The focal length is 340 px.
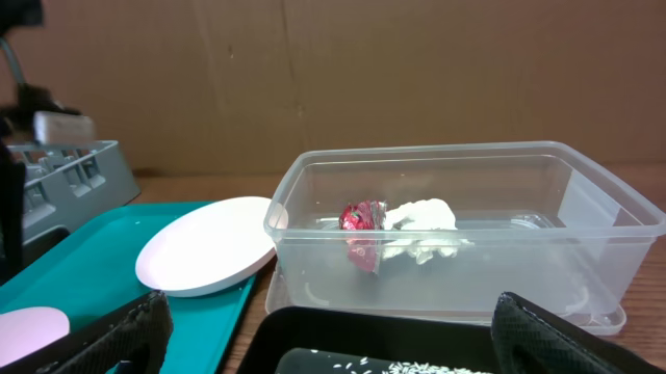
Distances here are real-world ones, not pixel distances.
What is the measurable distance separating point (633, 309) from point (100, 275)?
56.5 centimetres

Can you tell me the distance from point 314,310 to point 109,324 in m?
0.219

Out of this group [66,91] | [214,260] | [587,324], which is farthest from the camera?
[66,91]

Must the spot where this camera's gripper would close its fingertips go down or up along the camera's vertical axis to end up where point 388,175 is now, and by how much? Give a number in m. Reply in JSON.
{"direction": "up", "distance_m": 0.048}

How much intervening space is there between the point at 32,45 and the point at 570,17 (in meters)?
0.905

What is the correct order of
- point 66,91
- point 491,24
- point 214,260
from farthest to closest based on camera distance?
point 66,91, point 491,24, point 214,260

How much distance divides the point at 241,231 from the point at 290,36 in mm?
319

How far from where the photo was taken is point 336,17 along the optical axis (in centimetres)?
52.0

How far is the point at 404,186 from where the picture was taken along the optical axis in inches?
17.25

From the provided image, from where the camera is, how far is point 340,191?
17.66 inches

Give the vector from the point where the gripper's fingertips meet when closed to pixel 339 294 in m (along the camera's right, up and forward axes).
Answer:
(0.009, -0.066, 0.217)

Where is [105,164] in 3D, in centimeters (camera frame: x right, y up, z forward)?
(-37.6, 3.5, 56.1)

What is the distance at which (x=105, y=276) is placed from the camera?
41.1cm

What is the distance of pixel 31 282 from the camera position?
0.412 meters

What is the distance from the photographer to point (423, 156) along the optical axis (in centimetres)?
41.7

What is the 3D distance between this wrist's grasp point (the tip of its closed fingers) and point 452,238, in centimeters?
18.4

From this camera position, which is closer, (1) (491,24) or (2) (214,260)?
(2) (214,260)

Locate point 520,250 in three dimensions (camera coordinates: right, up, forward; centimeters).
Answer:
(14.6, -5.0, 25.6)

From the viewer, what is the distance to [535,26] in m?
0.486

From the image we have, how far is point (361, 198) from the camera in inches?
17.83

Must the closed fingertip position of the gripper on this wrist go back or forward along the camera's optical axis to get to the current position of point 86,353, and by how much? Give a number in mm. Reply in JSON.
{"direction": "back", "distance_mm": 31}

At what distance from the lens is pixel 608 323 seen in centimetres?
27.3

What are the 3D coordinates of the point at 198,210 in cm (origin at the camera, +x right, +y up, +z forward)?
(-18.9, -3.6, 48.4)

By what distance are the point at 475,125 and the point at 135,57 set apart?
605 millimetres

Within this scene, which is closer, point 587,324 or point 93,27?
point 587,324

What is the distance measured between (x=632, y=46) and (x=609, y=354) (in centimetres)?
61.3

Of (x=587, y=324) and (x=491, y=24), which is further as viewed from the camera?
(x=491, y=24)
